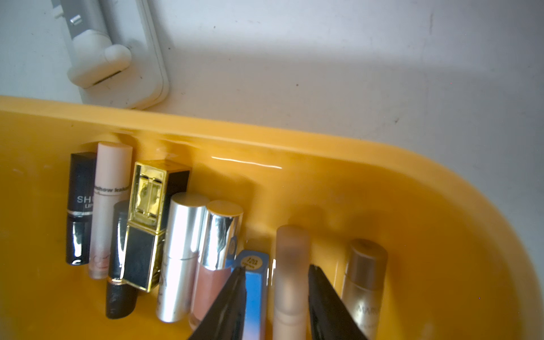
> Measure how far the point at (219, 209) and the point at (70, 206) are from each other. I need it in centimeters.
10.8 cm
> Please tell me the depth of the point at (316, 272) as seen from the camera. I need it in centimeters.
8.8 cm
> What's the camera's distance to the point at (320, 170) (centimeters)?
11.4 cm
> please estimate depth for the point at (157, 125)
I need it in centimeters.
6.3 cm
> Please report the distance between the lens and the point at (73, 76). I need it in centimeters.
11.6 cm
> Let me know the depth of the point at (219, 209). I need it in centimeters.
11.2 cm
